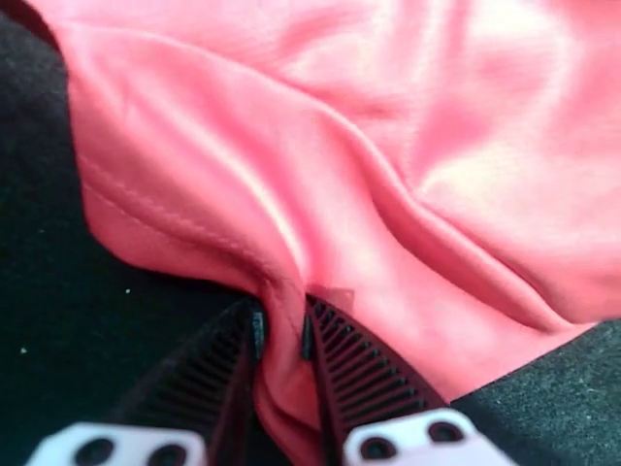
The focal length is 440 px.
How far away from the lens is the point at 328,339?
109 millimetres

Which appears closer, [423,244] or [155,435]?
[155,435]

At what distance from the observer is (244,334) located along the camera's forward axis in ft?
0.352

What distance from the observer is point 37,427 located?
0.142 metres

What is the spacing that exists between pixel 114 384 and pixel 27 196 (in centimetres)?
6.2

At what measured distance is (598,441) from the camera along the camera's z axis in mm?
159

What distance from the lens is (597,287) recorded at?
125mm

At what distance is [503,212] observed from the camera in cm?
12.2

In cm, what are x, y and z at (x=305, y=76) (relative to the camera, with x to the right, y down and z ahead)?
(0.0, -3.8, 11.0)

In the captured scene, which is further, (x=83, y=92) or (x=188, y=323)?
(x=188, y=323)

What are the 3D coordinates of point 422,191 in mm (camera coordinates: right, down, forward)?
(32, -10, 120)

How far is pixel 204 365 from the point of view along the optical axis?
0.311ft

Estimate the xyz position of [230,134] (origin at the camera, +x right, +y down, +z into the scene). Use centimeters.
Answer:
(-1.9, -2.3, 11.0)

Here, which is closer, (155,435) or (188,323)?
(155,435)

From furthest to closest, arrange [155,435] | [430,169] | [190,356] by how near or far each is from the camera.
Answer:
[430,169], [190,356], [155,435]

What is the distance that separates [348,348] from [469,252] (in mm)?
46

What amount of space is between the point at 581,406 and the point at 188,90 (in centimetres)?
16.1

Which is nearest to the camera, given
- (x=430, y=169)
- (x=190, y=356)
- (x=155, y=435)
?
(x=155, y=435)

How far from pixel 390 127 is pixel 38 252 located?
10.3cm

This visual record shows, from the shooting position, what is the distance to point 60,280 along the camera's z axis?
12.7 cm

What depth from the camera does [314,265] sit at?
121 mm
